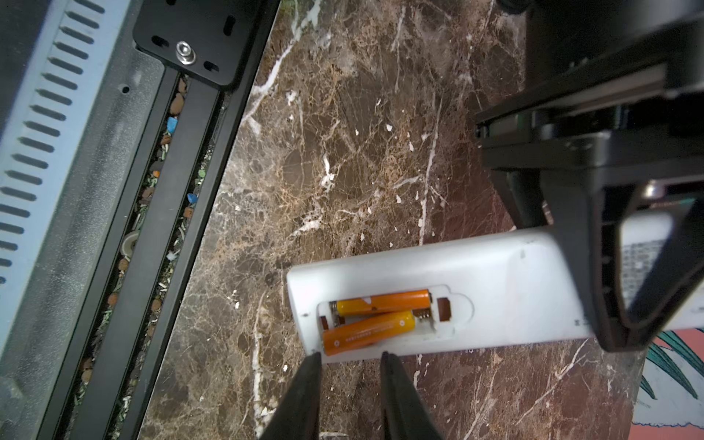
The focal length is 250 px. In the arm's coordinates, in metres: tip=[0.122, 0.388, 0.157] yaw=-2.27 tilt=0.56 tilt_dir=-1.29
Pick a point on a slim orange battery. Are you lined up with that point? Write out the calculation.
Slim orange battery: pixel (345, 338)
Going straight down, the gripper lands at: (331, 345)
Gap right in the picture ≈ 0.006 m
Gap up in the picture ≈ 0.004 m
Picture right, in the arm's axes = (cos(yaw), sin(yaw)) = (cos(-2.27), sin(-2.27)) = (-0.644, -0.765)
Picture up, in the arm's axes = (-sin(yaw), cos(yaw)) = (0.765, -0.644)
Move = gap right * picture right + gap up * picture up = 0.006 * (-0.644, -0.765) + 0.004 * (0.765, -0.644) = (-0.001, -0.007) m
Target = tip + move = (0.122, 0.388) + (-0.001, -0.007) = (0.121, 0.381) m
Distance to move = sqrt((-0.001)^2 + (-0.007)^2) = 0.007 m
Lined up (within 0.02 m)? 0.007 < 0.02, so yes
